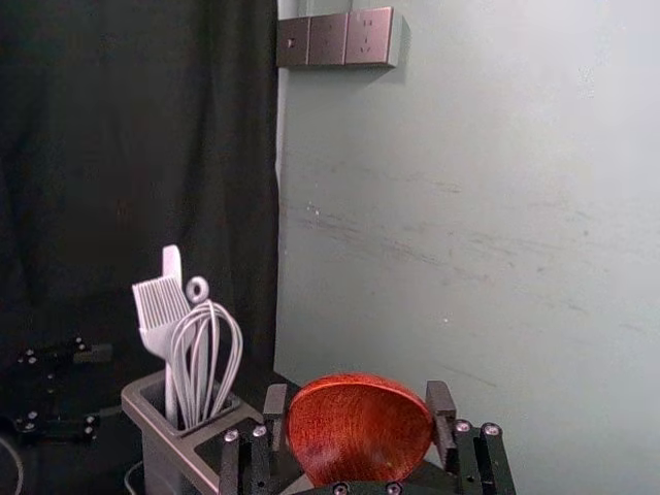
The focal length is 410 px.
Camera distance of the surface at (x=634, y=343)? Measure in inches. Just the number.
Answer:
22.8
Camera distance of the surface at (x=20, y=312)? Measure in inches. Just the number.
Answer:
27.7
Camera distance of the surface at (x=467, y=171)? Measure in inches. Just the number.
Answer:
26.7
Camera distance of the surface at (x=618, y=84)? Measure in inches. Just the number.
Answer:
21.1
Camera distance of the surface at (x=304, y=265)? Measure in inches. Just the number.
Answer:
37.1
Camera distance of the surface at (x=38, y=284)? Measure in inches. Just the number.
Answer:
28.5
